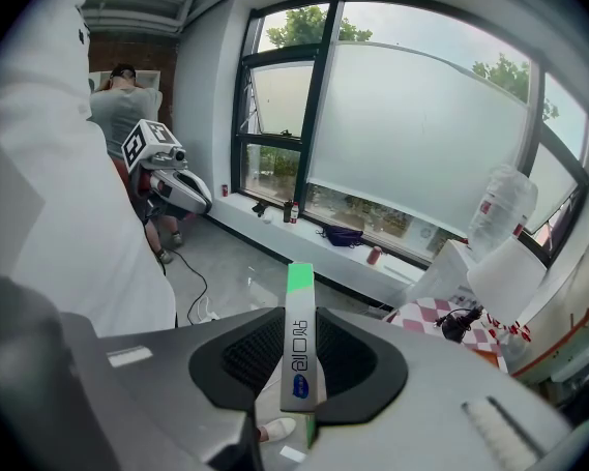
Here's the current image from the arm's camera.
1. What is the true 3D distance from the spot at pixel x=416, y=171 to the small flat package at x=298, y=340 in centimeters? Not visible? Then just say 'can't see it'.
135.3 cm
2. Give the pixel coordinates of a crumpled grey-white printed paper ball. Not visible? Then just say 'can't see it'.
can't see it
